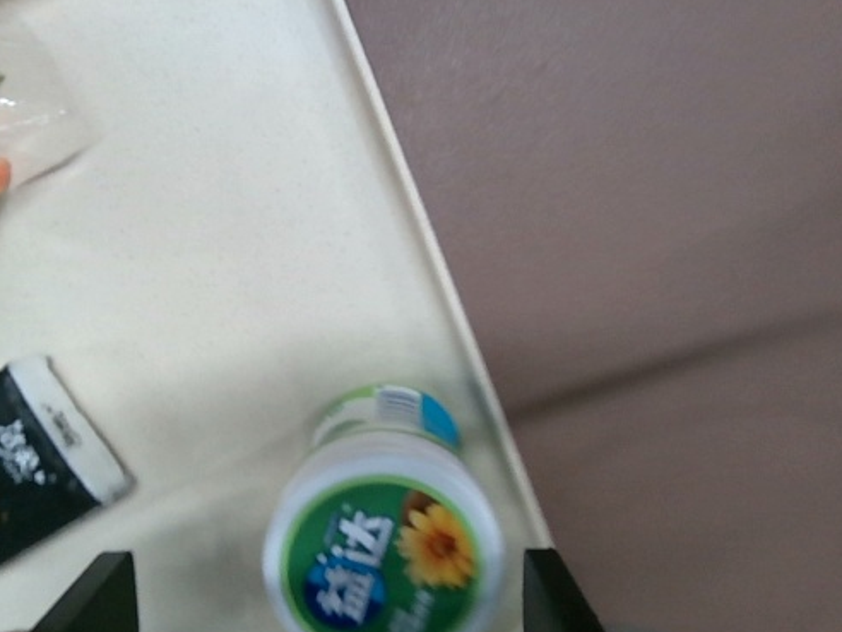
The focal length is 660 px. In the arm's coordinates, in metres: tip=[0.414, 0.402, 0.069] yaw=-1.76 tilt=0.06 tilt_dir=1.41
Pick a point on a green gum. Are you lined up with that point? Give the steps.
Green gum: at (385, 557)
Spot straight below the gripper: (336, 553)
Offset right in the image: about 0.011 m
Offset up in the image: about -0.001 m
Image right, in the arm's axes = (cos(yaw), sin(yaw)) = (cos(-1.76), sin(-1.76)) = (-0.188, -0.982)
Image up, in the arm's axes = (-sin(yaw), cos(yaw)) = (0.982, -0.188)
Move = offset right * image right + offset up * image up = 0.011 * (-0.188, -0.982) + (-0.001) * (0.982, -0.188) = (-0.003, -0.011) m
Goal = tip + move = (0.414, 0.402) + (-0.003, -0.011) = (0.411, 0.391) m
Length of the move = sqrt((-0.003)^2 + (-0.011)^2) = 0.011 m
Lined up (within 0.02 m)? 0.011 < 0.02, so yes
